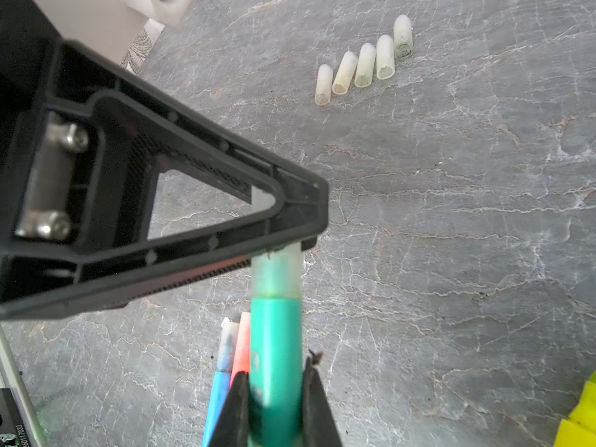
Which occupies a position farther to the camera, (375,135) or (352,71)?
(352,71)

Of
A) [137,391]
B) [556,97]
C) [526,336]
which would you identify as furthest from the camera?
[137,391]

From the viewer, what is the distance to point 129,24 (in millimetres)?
110

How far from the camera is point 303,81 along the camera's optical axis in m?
0.32

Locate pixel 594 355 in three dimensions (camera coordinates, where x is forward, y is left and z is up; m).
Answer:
(0.155, -0.143, -0.060)

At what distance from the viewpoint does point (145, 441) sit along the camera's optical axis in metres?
0.24

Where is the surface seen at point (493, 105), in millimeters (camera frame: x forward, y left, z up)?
(222, -138, 79)

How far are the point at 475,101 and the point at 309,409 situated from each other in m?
0.24

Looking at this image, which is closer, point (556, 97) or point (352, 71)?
point (556, 97)

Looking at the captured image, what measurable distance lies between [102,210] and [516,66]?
0.912ft

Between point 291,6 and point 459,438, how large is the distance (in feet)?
1.47

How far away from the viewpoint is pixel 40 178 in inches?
2.47

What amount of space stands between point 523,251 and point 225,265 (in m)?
0.18

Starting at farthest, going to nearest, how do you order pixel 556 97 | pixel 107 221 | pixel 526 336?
pixel 556 97, pixel 526 336, pixel 107 221

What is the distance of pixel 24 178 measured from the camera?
0.06 metres

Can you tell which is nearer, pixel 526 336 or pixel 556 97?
pixel 526 336

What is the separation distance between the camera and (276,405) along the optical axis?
3.11 inches

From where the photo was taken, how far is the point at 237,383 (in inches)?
3.38

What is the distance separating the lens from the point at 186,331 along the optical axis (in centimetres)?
26.6

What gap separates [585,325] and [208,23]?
57.0cm

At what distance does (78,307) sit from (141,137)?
4.8 centimetres

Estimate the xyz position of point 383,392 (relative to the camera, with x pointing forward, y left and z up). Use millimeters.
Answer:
(185, -51, -97)

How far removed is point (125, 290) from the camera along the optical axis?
0.222 ft
